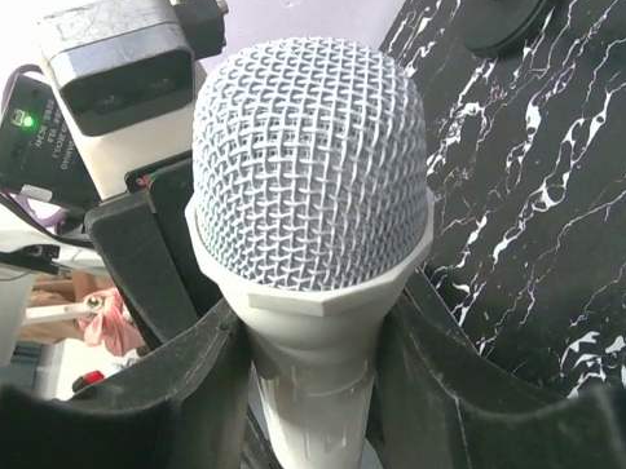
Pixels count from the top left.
Of the point at (437, 171) and the point at (356, 359), which has the smaller depth?
Answer:
point at (356, 359)
How far is the point at (437, 171) away from the point at (483, 344)? (Unit: centimeters)
Answer:
18.9
Give me the depth of the point at (484, 269). (Unit: centimeters)
Answer:
43.4
So is the point at (441, 252) further from the camera than 20 centimetres, would you say? Reply YES or NO.
Answer:
YES.
the depth at the point at (483, 344)? (Unit: centimeters)
Answer:
41.5
Check whether the distance from the camera to the point at (141, 310) is below 13 centimetres. Reply YES or NO.
Answer:
NO.
